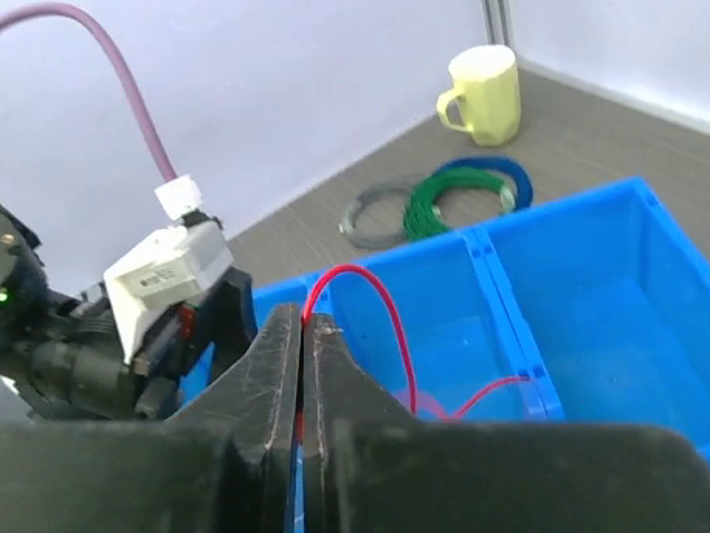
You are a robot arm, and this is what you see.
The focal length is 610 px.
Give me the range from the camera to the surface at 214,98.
816 millimeters
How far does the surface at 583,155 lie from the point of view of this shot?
759 millimeters
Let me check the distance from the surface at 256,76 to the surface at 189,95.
97 millimeters
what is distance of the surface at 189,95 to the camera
796 millimeters
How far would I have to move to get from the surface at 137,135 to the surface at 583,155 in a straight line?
573 millimeters
